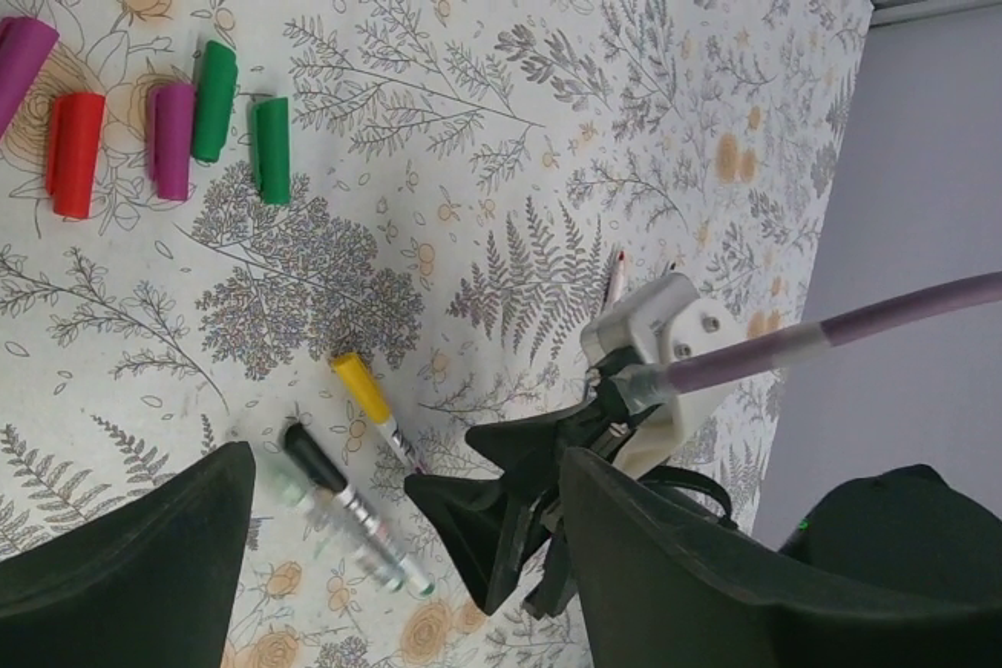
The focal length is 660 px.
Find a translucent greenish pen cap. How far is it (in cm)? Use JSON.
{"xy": [215, 88], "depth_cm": 24.3}
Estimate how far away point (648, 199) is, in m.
0.47
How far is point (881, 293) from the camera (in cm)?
69.5
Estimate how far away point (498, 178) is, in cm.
36.5
